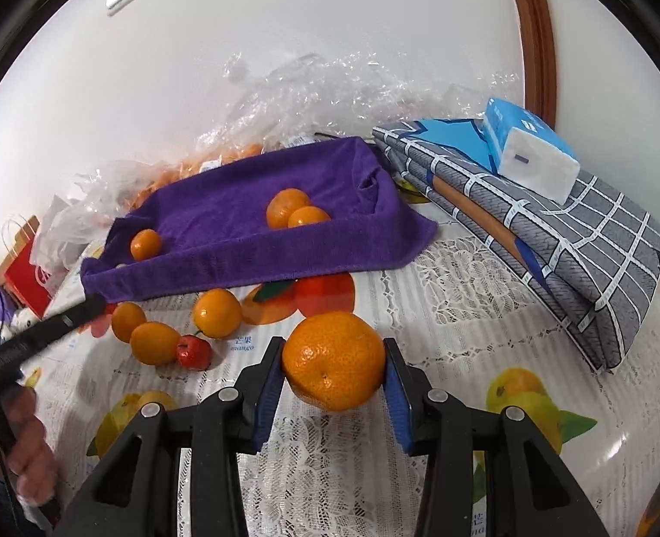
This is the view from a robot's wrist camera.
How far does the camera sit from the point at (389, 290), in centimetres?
The point at (389, 290) sits about 17.5 cm away.

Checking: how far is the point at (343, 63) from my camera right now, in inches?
Roughly 14.3 in.

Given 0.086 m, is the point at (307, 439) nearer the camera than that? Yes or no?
no

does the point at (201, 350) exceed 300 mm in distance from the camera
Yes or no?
no

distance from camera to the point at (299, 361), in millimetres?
Approximately 96 mm.

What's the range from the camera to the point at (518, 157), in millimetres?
The point at (518, 157) sits about 189 mm away.

